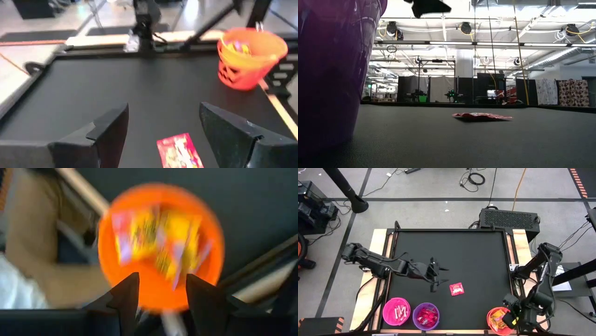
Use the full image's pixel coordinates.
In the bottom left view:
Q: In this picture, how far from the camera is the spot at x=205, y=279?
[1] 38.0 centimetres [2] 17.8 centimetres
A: 2
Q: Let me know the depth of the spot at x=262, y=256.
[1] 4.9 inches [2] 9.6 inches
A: 2
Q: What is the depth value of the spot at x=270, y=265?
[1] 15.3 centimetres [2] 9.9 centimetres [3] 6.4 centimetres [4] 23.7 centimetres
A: 4
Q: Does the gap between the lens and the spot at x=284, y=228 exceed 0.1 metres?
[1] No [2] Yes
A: 2
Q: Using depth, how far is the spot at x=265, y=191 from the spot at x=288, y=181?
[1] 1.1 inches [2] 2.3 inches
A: 1
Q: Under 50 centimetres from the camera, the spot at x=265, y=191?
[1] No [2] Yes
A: 2
